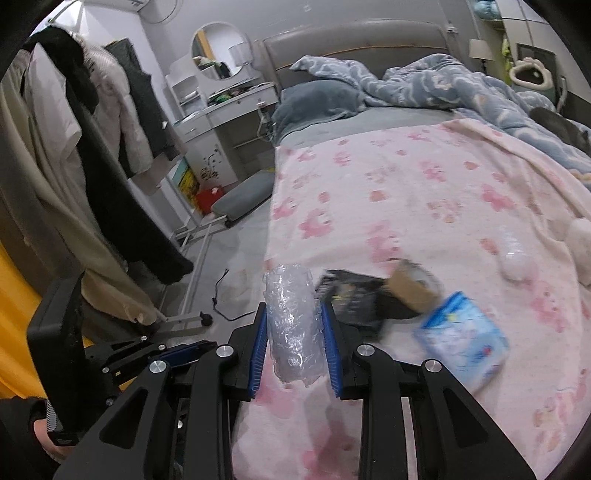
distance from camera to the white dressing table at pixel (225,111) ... 123.8 cm
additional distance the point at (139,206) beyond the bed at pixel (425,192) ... 18.6 cm
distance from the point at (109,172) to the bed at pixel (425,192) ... 65.0 cm
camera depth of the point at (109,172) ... 38.8 cm
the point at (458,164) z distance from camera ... 30.4 cm
